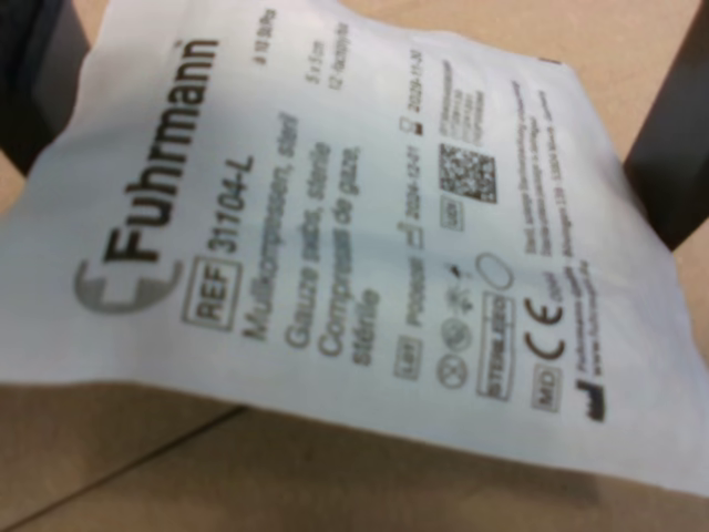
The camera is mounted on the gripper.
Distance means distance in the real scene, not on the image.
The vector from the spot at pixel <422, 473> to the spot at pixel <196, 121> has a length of 2.2 in.
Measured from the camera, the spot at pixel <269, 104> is 3.5 in away.
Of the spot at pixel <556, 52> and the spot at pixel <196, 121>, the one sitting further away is the spot at pixel <556, 52>.
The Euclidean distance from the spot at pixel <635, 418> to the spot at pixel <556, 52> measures 4.1 in.
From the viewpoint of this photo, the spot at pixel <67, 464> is 3.6 in away.
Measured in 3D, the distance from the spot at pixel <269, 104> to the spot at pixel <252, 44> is 0.4 in.
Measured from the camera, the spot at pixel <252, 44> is 3.7 in away.
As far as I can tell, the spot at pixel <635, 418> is 3.1 in from the camera.
